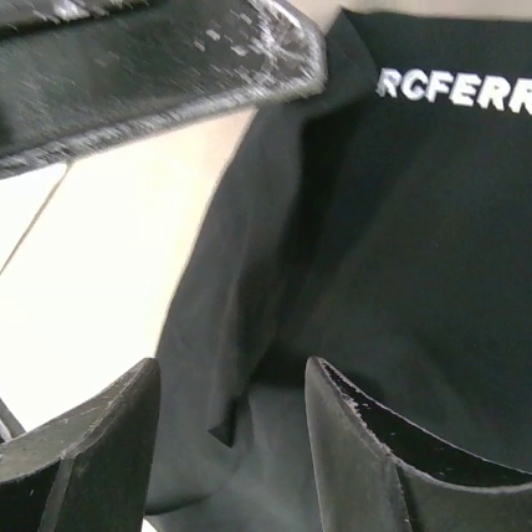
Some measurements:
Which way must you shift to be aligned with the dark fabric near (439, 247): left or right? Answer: right
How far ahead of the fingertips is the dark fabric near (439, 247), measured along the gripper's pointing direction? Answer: Approx. 2.7 centimetres.
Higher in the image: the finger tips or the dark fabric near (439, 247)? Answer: The dark fabric near (439, 247).
